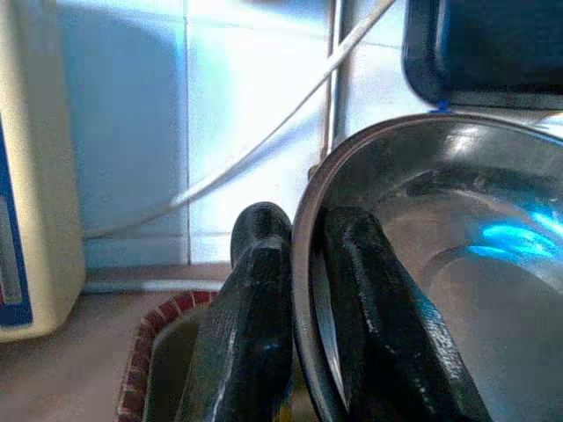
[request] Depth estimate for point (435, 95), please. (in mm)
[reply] About 462 millimeters.
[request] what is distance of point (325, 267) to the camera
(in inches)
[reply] The camera is 3.5 inches from point (325, 267).
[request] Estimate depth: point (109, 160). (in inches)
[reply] Estimated at 15.3 inches.
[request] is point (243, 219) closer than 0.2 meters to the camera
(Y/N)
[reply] Y.
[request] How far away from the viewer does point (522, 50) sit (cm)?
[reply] About 42.8 centimeters.
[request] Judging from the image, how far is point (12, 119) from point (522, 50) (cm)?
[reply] I'd say 51.6 centimeters.
